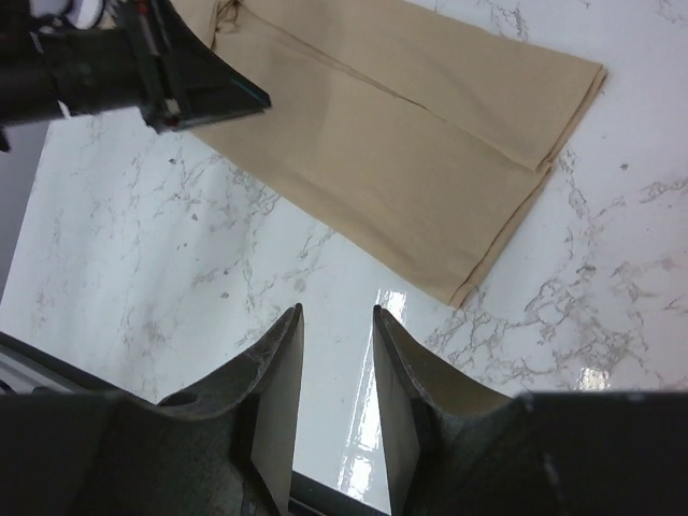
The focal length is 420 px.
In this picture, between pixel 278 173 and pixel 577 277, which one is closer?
pixel 577 277

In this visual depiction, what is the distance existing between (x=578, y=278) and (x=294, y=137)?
29.6 cm

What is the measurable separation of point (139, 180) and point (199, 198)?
112mm

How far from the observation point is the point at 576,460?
0.03m

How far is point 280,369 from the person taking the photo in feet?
0.32

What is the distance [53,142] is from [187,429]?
75.5 cm

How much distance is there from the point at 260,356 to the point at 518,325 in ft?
0.91

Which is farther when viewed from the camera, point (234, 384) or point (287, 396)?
point (287, 396)

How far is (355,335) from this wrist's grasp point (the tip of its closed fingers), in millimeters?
238

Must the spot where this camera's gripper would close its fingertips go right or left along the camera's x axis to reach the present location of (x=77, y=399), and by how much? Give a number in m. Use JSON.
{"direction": "left", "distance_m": 0.020}

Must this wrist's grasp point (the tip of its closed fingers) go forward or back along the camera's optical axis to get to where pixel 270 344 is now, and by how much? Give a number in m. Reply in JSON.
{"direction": "back", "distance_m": 0.040}

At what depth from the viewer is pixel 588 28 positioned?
33.6cm

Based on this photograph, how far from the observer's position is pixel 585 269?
12.28 inches

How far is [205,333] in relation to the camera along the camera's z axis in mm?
455

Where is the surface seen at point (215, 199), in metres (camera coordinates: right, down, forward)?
(-0.144, -0.068, 0.478)

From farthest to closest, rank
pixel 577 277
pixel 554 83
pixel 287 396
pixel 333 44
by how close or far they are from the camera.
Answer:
pixel 333 44 → pixel 554 83 → pixel 577 277 → pixel 287 396

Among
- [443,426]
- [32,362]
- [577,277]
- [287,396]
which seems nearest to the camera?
[443,426]

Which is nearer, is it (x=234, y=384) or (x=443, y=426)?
(x=443, y=426)

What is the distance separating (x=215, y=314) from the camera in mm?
453

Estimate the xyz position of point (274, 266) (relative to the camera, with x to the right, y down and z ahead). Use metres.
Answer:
(-0.069, 0.007, 0.430)

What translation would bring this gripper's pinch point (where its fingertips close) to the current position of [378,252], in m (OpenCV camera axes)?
(0.035, -0.027, 0.233)

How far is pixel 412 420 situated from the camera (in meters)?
0.07

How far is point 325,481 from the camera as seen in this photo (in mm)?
373

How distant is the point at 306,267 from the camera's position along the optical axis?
41.4 centimetres

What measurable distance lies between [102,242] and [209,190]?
0.607 feet

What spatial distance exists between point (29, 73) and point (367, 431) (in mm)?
364

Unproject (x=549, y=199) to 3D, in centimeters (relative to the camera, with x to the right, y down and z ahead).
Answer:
(16.4, -4.7, 33.0)
